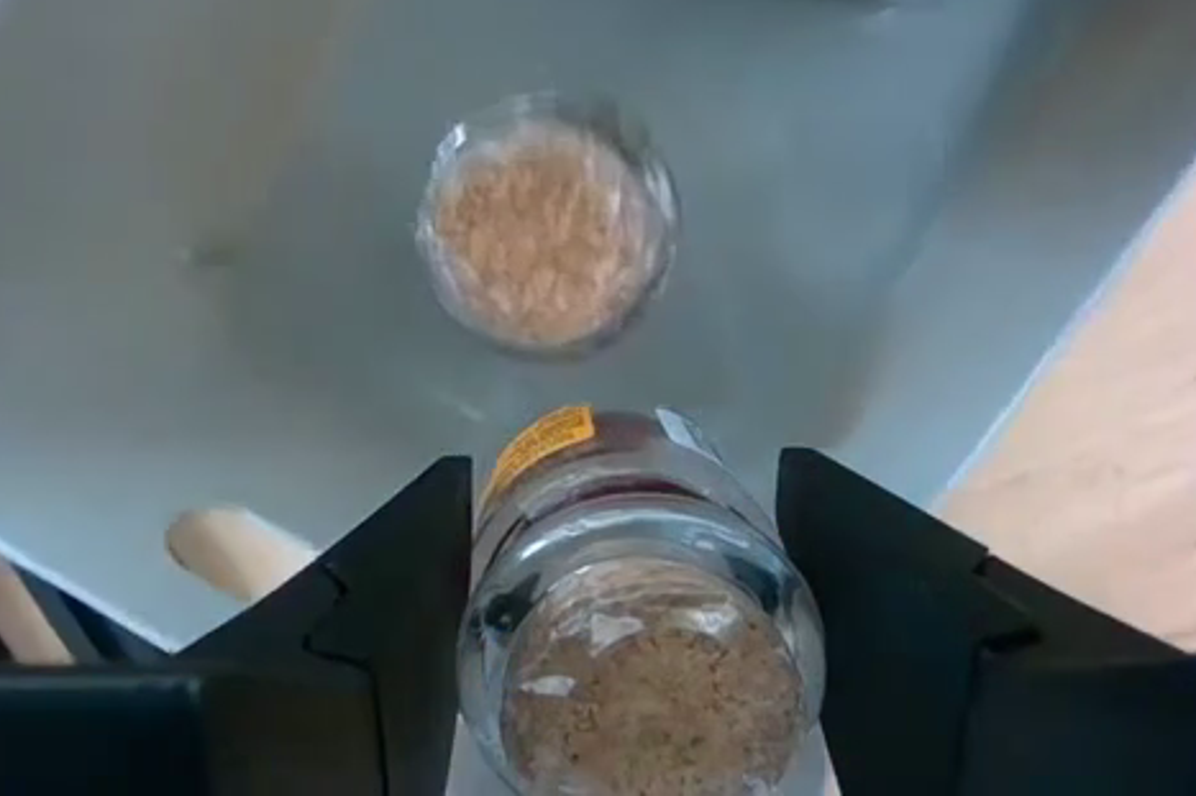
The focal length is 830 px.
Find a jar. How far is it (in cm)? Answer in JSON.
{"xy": [644, 633], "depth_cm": 7.4}
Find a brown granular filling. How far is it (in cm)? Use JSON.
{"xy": [654, 694], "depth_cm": 7.5}
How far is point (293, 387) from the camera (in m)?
0.180
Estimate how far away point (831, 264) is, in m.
0.165
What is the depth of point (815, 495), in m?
0.091
